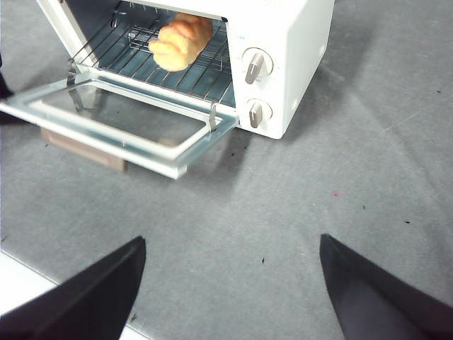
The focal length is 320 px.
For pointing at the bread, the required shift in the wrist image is up.
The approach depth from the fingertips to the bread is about 34.2 centimetres.
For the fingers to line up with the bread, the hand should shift 5.9 centimetres left.
